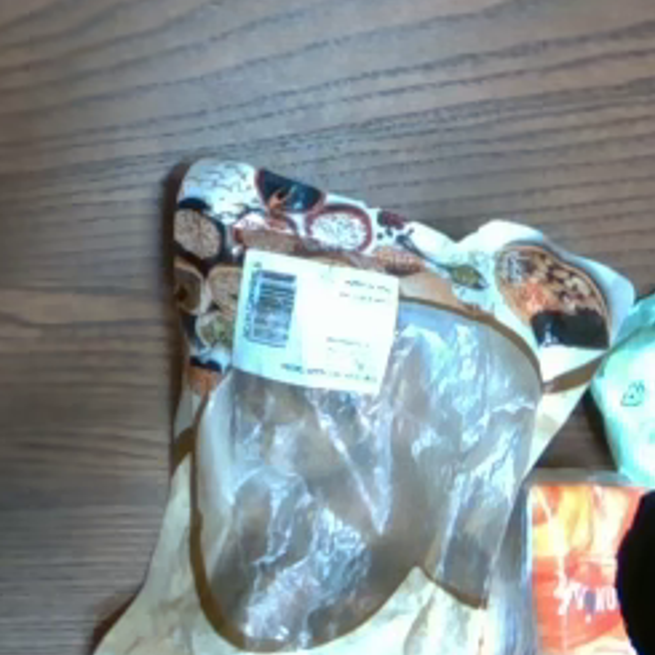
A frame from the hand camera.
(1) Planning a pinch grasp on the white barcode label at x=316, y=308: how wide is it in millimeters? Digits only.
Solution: 48
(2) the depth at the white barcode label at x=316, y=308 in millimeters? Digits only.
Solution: 270
